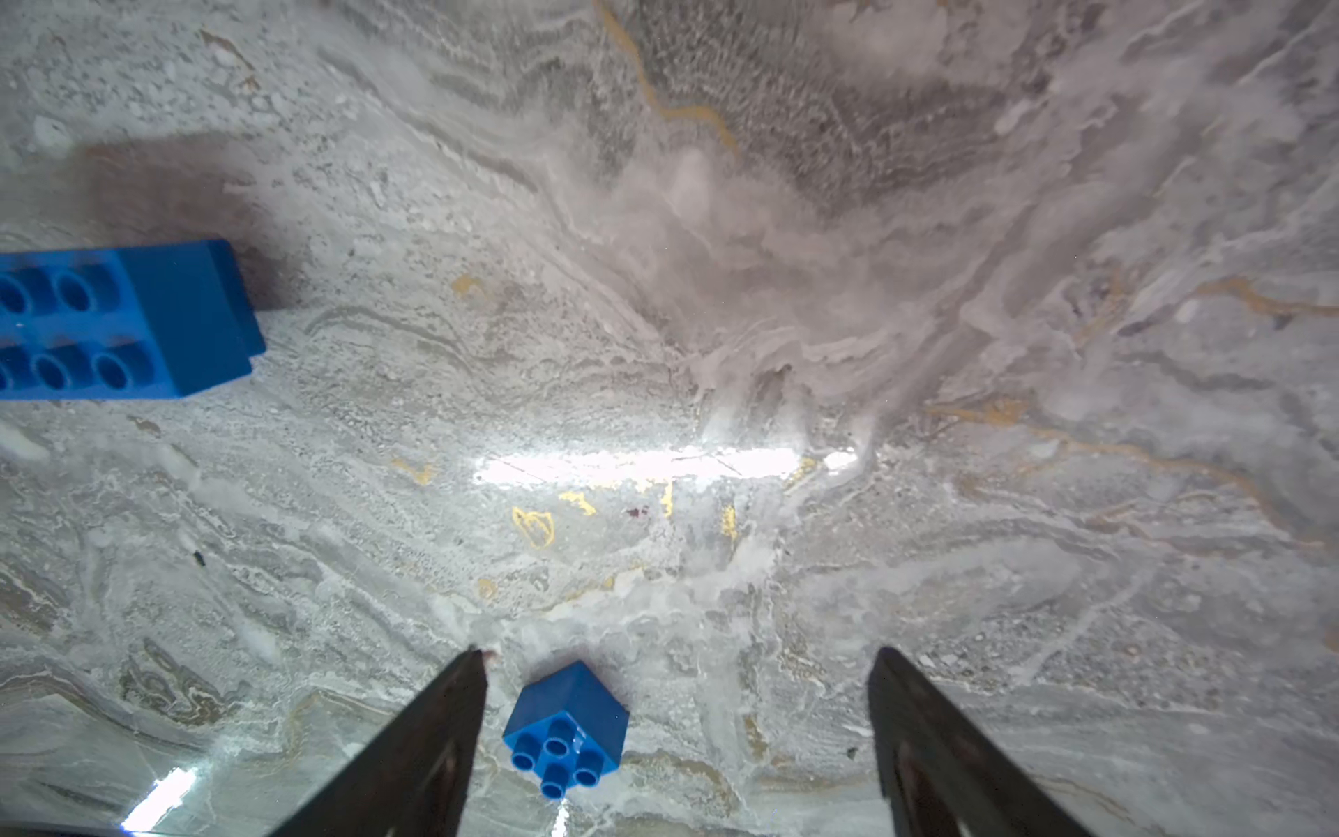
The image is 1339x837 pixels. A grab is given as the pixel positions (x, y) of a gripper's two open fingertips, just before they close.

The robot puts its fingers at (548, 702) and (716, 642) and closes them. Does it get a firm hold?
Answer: No

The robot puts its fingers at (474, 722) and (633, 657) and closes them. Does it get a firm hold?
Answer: Yes

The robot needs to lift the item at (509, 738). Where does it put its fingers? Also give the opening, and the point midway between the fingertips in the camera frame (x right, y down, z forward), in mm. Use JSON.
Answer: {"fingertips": [[471, 689], [671, 745]], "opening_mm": 80, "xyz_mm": [-38, 111, 181]}

